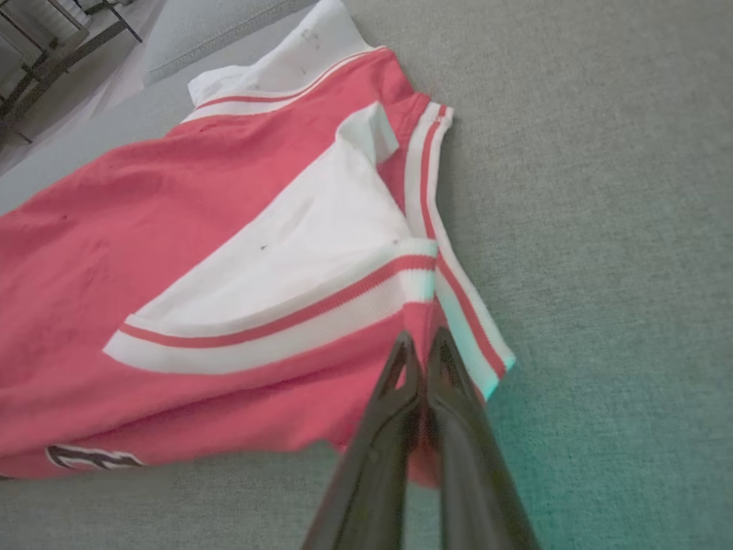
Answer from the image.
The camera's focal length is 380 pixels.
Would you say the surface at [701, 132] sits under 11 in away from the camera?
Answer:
yes
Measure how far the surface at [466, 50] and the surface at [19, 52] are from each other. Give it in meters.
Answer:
Roughly 3.178 m.
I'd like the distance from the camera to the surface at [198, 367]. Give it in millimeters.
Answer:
Depth: 154 mm.
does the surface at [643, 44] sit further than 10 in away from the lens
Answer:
no
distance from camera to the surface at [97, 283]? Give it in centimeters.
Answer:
Roughly 24.7 cm from the viewpoint.
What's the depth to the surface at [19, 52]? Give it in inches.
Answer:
That's 95.0 in.
